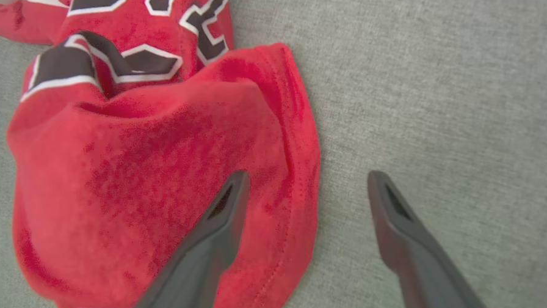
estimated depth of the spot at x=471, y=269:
12cm
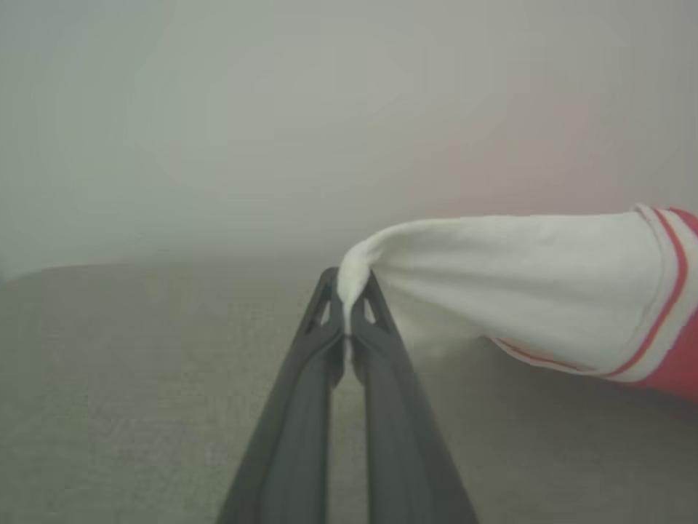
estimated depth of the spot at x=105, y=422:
23cm
